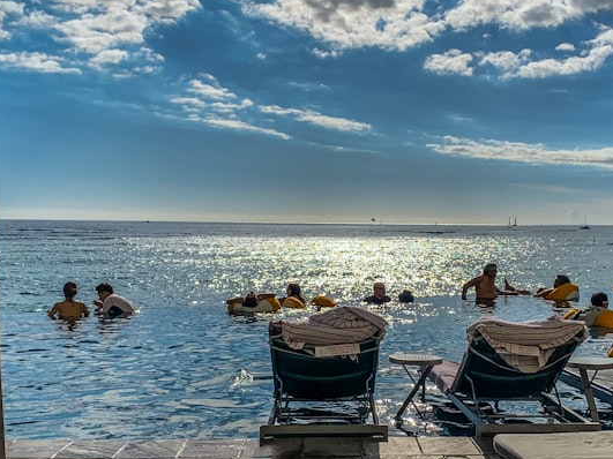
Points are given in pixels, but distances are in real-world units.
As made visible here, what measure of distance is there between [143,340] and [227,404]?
594 cm

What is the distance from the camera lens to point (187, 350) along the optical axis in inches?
482

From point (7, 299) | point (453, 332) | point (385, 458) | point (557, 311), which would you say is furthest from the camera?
point (7, 299)

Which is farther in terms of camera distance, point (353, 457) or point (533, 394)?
point (533, 394)

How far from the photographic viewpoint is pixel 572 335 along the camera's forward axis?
5.81m

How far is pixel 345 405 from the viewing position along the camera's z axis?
7.57 m

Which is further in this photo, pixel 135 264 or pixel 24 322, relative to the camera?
pixel 135 264

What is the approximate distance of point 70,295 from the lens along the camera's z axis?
1618cm

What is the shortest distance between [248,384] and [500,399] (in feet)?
12.5

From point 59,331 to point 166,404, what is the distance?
7460 mm

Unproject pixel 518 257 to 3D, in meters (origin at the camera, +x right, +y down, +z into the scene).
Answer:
(16.44, 2.18, 54.03)

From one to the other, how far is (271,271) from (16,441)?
35.8 meters

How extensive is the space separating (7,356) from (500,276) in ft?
93.1

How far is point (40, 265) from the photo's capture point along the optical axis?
42508 millimetres

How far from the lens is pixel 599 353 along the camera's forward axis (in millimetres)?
11151

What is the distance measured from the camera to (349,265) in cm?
4864

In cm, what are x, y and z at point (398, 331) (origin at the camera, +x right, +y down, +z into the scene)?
(189, 208, 1435)

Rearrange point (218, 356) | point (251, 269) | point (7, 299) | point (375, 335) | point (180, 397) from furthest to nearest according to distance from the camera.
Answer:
point (251, 269) > point (7, 299) > point (218, 356) > point (180, 397) > point (375, 335)

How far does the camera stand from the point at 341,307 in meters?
5.96

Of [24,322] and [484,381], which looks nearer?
[484,381]

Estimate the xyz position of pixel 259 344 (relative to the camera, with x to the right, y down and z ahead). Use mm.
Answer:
(-812, 2028, 12620)

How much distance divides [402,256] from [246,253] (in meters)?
13.2

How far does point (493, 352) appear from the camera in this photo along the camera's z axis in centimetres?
590
